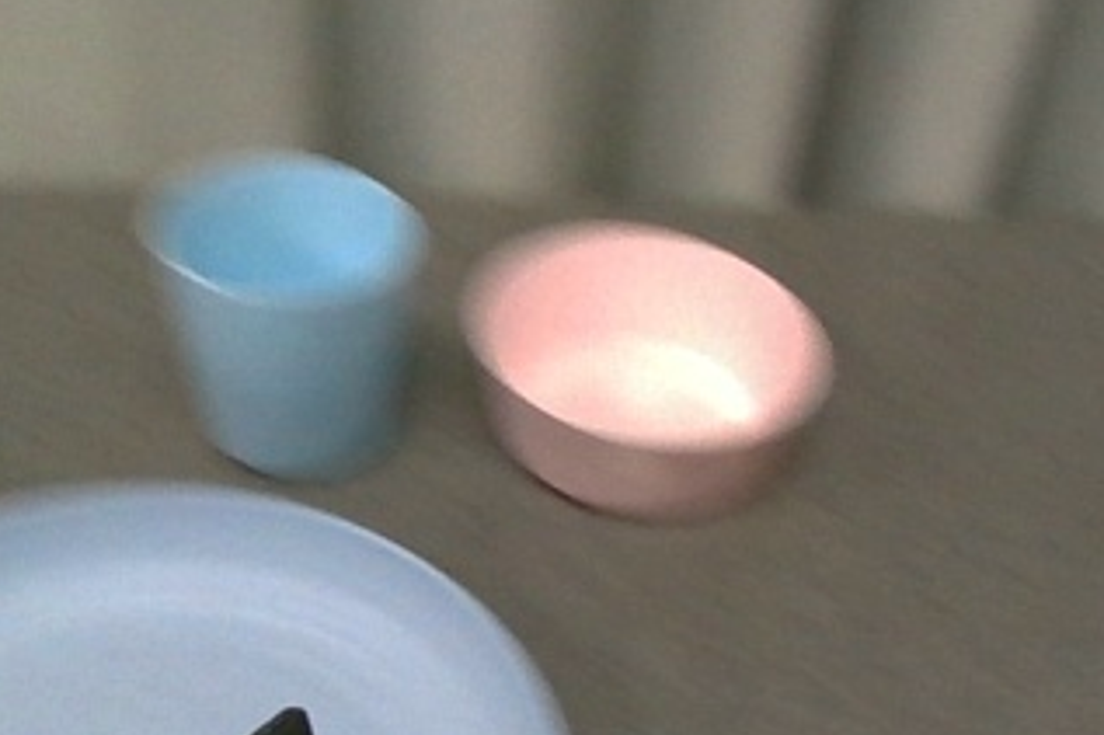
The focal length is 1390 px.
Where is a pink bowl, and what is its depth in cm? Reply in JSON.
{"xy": [656, 374], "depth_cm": 52.6}
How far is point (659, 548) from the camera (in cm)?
46.1
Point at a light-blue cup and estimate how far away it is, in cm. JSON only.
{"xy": [283, 252], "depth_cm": 46.0}
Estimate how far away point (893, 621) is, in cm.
45.3
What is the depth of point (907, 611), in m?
0.458
